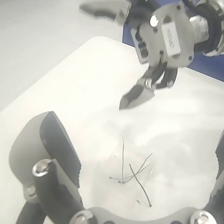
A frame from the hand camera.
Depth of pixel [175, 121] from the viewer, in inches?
Around 17.5 in.
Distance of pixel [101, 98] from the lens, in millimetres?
Around 487 mm.
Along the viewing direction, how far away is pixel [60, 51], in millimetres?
Around 1756 mm.
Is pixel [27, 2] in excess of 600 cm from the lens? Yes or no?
No.
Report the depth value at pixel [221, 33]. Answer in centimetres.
Around 18.1 cm.
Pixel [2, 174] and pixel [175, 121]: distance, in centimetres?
Around 41.9 cm.
